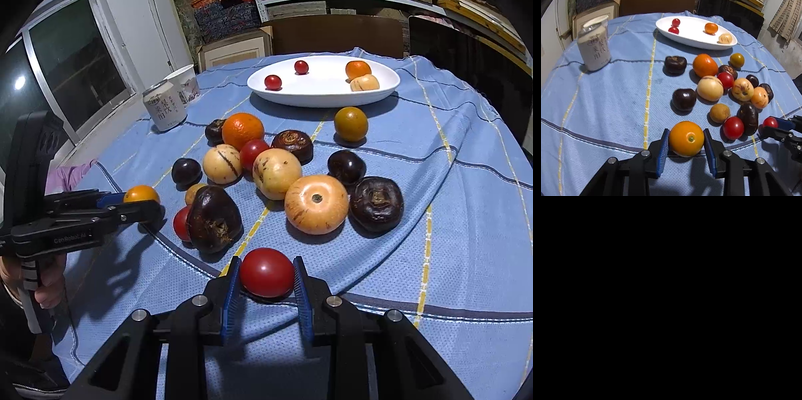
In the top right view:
| gripper opening for the orange fruit at [686, 138] (centimetres) | 3.4 |
| depth order the white oval plate at [697, 36] vs the orange fruit at [686, 138] - farther | white oval plate |
